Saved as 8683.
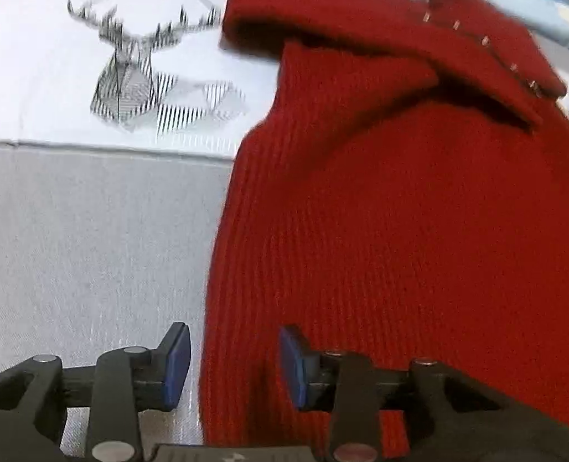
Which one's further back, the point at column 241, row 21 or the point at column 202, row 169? The point at column 241, row 21
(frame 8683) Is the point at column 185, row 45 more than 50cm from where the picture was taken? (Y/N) N
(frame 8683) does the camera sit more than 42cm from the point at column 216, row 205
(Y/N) N
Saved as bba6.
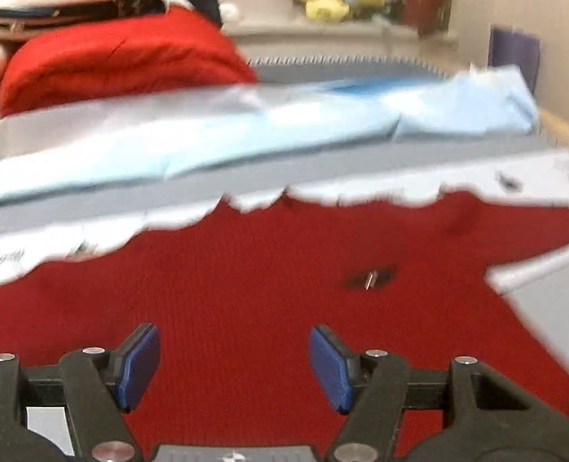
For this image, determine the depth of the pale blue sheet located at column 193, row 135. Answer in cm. Around 81.6cm
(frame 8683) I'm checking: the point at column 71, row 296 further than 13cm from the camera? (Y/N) Y
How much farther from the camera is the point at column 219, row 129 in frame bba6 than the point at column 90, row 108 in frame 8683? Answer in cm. 54.1cm
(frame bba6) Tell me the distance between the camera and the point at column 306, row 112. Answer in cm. Around 90.6cm
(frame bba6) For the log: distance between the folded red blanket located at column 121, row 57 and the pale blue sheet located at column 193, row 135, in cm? Around 22.1cm
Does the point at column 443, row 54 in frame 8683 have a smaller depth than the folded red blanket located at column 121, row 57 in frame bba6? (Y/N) Y
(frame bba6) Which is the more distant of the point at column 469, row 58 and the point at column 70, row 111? The point at column 469, row 58
